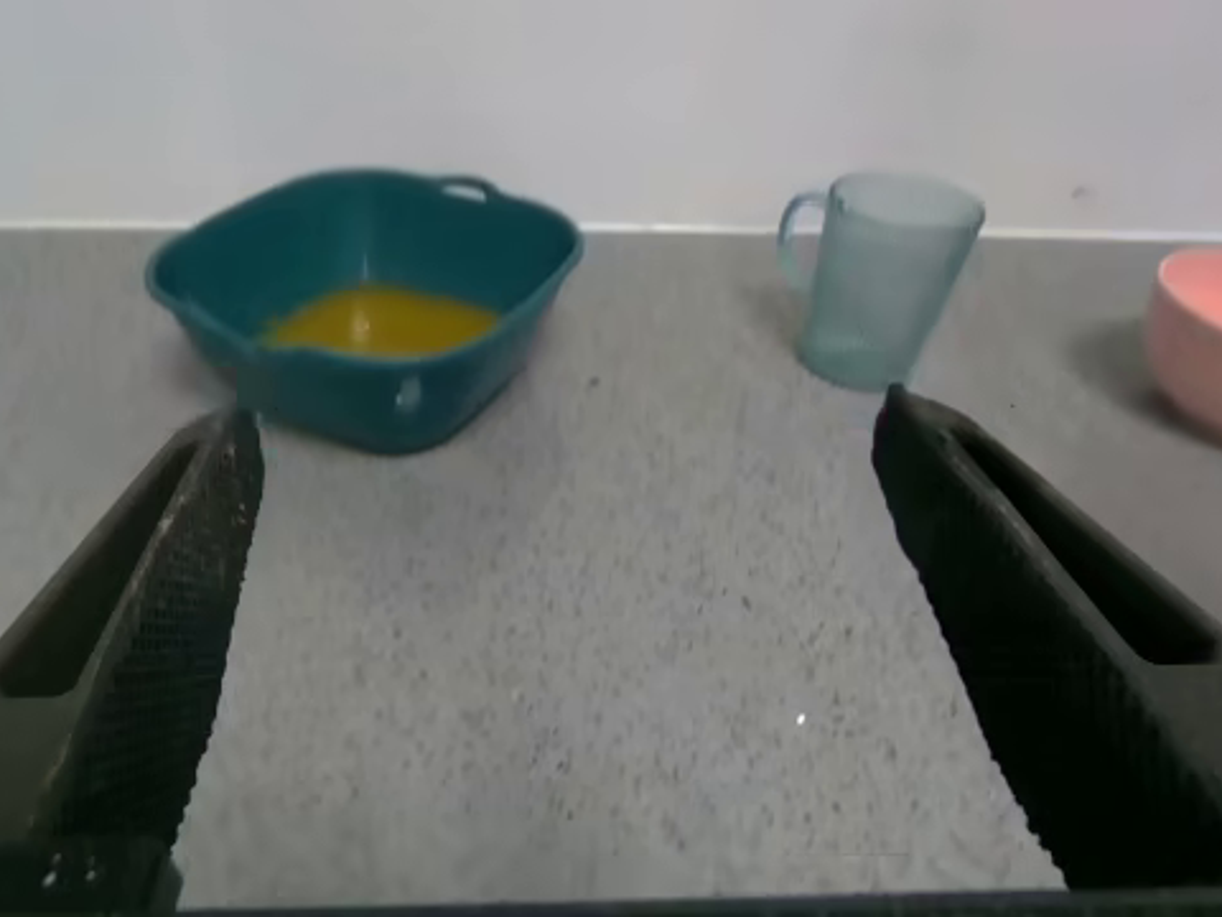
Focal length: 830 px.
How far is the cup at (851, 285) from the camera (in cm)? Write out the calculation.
Real span: about 12.7 cm
Opposite edges: (813, 370), (903, 173)
Apparent span = sqrt((903 - 813)^2 + (370 - 173)^2) = 217 px
Distance from the camera = focal length * real span / apparent span = 830 * 12.7 / 217 = 48.6 cm
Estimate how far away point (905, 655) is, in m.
0.35
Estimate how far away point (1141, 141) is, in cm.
64.1
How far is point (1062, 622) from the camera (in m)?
0.08
